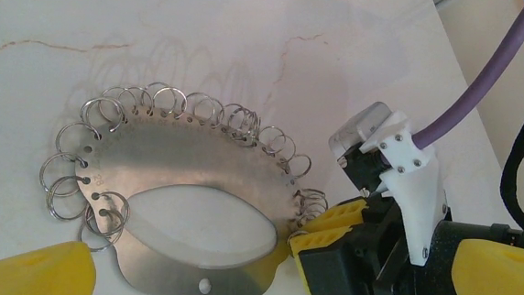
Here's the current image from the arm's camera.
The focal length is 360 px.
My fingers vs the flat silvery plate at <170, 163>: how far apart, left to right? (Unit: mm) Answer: 65 mm to the left
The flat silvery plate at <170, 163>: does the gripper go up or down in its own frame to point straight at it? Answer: down
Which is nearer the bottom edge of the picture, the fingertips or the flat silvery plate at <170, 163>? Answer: the fingertips
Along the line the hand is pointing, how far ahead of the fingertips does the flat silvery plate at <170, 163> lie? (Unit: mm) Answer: 131 mm
